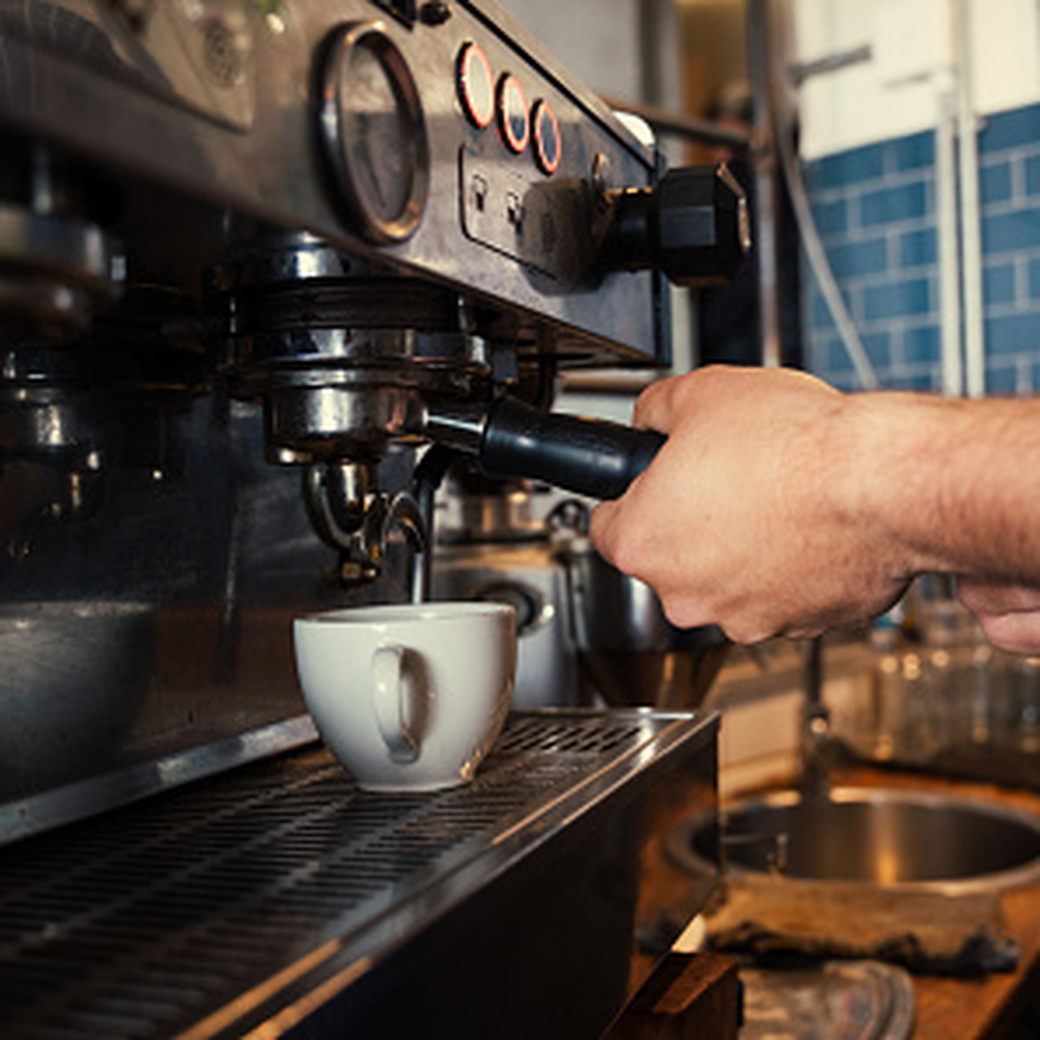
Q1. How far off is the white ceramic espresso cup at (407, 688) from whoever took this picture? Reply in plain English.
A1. Maybe 622 mm.

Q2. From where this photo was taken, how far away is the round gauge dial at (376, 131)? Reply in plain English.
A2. Its depth is about 498 mm.

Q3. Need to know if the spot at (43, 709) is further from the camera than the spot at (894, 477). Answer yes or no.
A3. Yes.

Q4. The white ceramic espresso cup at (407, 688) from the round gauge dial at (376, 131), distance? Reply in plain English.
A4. About 215 mm.

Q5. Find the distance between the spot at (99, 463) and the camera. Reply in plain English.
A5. 649 mm from the camera.

